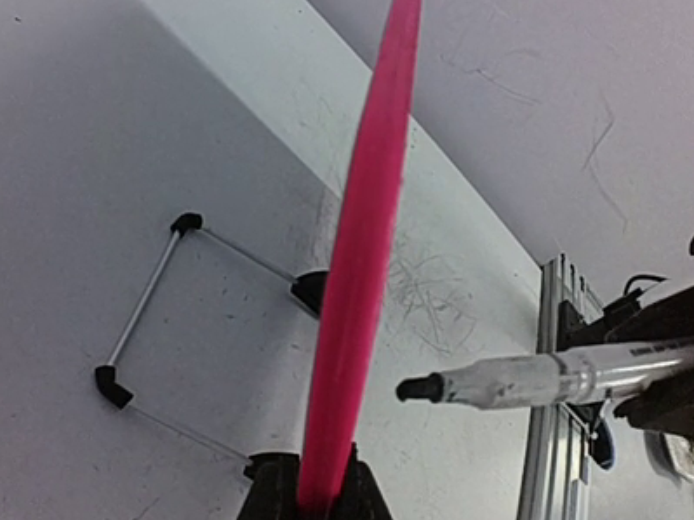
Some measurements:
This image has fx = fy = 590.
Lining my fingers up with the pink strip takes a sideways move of 0.5 centimeters to the right.
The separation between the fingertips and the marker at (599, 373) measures 5.0 centimeters.
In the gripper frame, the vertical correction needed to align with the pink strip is 5.2 centimeters up.
